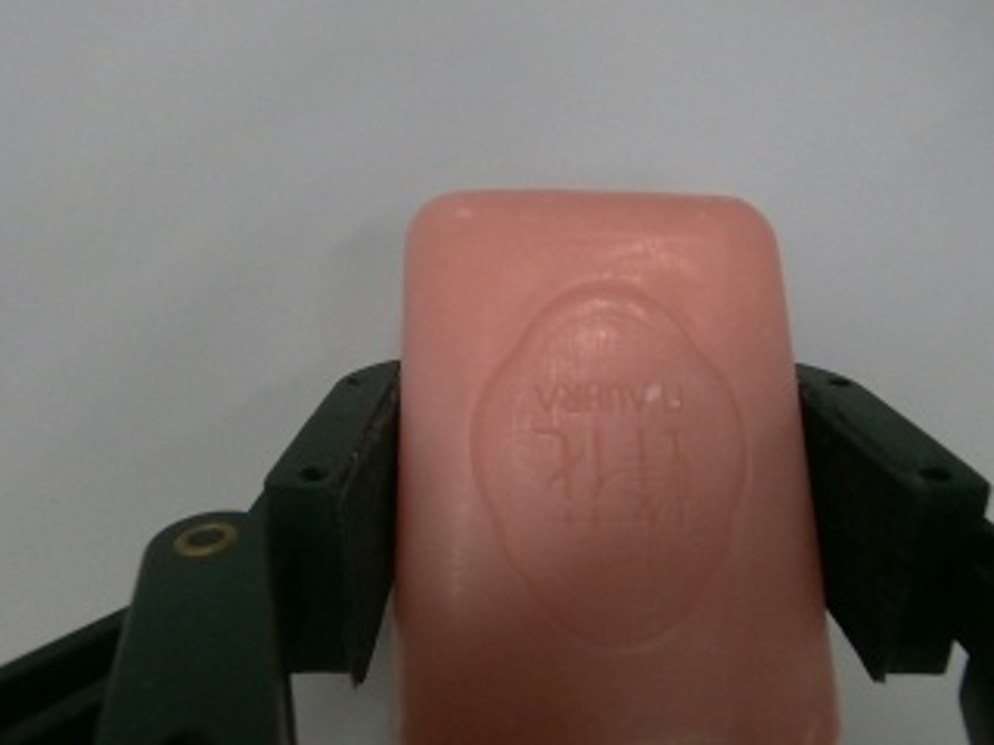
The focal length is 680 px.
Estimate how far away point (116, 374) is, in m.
0.111
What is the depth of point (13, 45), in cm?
12.7
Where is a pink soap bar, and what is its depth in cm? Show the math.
Location: (613, 606)
Edges: (402, 468), (802, 468)
Span in pixels = 802 - 402 = 400 px
Physical span ≈ 4.8 cm
Depth = focal length × physical span / span in pixels = 680 × 4.8 / 400 = 8.2 cm
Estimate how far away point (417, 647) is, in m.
0.075
